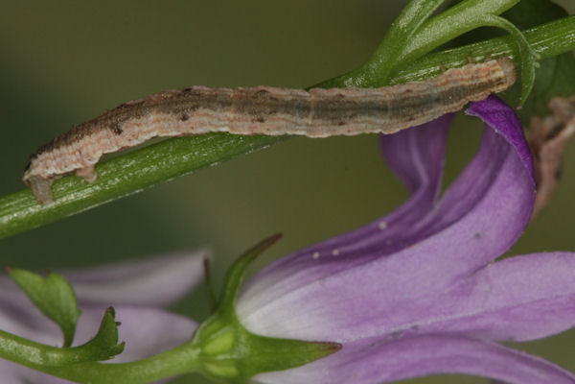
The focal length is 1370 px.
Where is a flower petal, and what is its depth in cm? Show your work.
Location: (407, 269)
Endpoints: (255, 332), (531, 177)
Apparent span = sqrt((531 - 255)^2 + (332 - 177)^2) = 317 px
Physical span: about 1.2 cm
Distance from the camera = focal length * physical span / apparent span = 1370 * 1.2 / 317 = 5.2 cm
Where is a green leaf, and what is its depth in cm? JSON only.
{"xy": [51, 299], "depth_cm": 5.0}
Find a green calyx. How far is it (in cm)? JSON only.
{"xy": [245, 345], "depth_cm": 5.3}
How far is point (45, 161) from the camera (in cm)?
5.3
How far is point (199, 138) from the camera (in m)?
0.051
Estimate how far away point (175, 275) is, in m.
0.063
